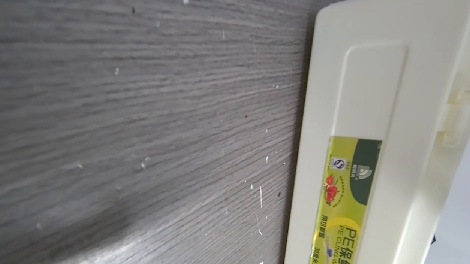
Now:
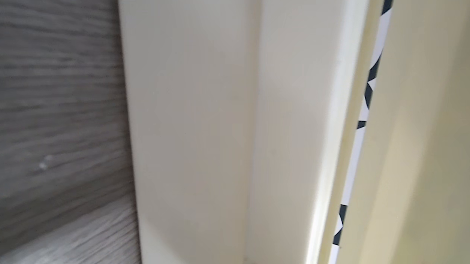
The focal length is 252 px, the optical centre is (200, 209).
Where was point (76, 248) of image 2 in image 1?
[165, 235]
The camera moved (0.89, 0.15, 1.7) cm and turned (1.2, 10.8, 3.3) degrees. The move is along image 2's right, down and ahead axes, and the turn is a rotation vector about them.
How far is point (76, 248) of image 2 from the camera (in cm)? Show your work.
Match in image 1: (165, 235)
Lens distortion: small
With the camera's turn undone = (165, 235) rotated by (-1.2, -10.8, -3.3) degrees = (116, 245)
Shift in x = 116 − 76 = 40 px
Pixels from centre = 116 − 200 = -84 px
Depth = (focal length × move right − pixels from centre × move ahead) / shift = (252 × 0.89 − (-84) × 1.7) / 40 = (224.28 − (-142.8)) / 40 = 367.08 / 40 = 9.2 cm
